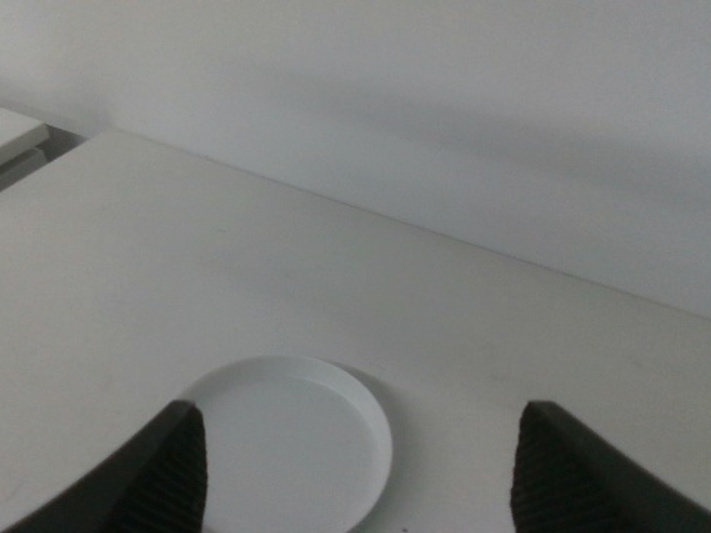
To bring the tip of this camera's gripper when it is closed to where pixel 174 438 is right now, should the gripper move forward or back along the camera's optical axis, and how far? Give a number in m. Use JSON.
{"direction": "back", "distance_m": 0.022}

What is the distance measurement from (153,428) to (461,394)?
498 mm

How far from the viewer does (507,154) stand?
652 mm

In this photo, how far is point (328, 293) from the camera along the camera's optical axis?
672 millimetres

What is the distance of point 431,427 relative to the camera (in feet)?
1.803

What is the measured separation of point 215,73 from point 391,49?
0.774 feet

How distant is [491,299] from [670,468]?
0.215 meters

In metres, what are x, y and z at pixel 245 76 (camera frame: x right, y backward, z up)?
(-0.125, -0.754, 0.215)

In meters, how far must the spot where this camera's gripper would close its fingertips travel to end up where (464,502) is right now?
0.412

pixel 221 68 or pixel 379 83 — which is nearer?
pixel 379 83

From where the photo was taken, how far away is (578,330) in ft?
2.090

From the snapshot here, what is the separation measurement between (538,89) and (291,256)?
296 millimetres

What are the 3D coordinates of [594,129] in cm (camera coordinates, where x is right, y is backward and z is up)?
(20.7, -59.6, 11.9)

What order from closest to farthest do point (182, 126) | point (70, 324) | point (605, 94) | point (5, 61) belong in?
1. point (605, 94)
2. point (70, 324)
3. point (182, 126)
4. point (5, 61)

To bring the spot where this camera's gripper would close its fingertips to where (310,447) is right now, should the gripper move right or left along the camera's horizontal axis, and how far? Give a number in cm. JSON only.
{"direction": "left", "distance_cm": 3.6}

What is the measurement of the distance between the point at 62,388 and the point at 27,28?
0.567 meters

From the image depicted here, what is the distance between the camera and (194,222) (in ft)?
2.510

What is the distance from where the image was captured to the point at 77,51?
2.845ft

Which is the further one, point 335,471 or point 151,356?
point 151,356

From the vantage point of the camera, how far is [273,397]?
0.565 m

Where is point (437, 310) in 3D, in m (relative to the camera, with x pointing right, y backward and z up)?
(0.080, -0.656, -0.043)

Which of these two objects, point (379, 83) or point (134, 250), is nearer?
point (379, 83)

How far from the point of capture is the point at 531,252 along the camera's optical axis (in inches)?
27.74

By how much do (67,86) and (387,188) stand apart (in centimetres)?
50.2

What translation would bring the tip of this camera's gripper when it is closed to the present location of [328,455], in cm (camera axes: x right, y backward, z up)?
(-2.2, -40.3, -11.5)

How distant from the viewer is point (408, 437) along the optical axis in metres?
0.541

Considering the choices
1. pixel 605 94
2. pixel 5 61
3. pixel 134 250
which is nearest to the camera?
pixel 605 94
